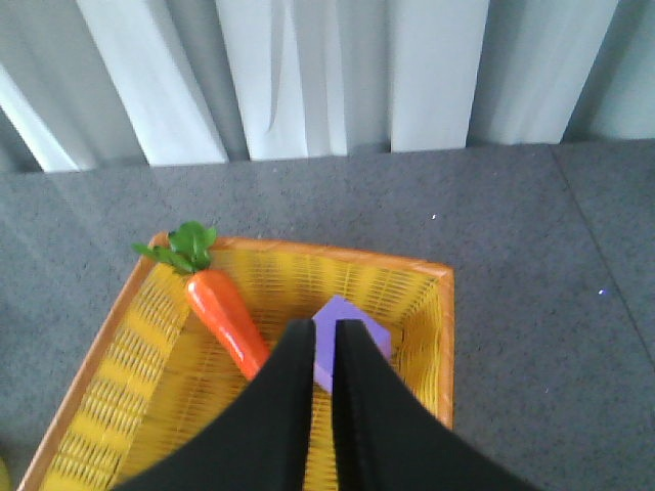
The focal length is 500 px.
The distance from the camera to the spot at pixel (575, 21) is 498 mm.
In terms of distance to the camera, between the spot at pixel (72, 108) and the spot at pixel (444, 26) the larger belongs to the spot at pixel (72, 108).
The spot at pixel (627, 46) lies at roughly 571 mm from the camera.
